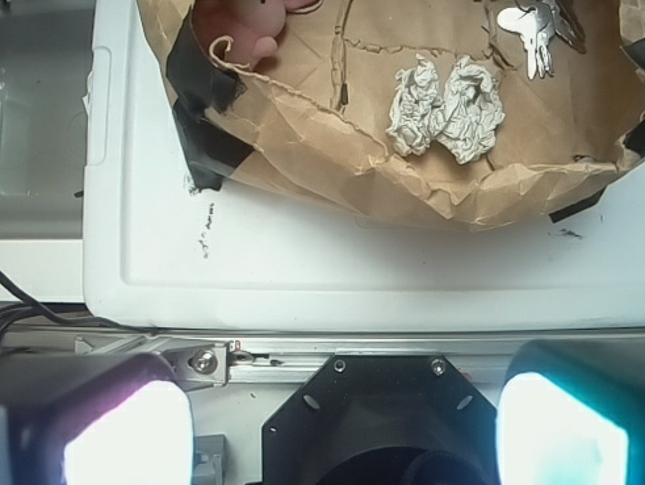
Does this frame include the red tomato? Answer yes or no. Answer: No
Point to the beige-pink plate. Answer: This photo doesn't show any beige-pink plate.
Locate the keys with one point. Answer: (532,28)
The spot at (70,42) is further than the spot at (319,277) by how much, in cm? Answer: Approximately 4.6 centimeters.
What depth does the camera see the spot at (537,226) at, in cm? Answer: About 27.2 centimeters from the camera.
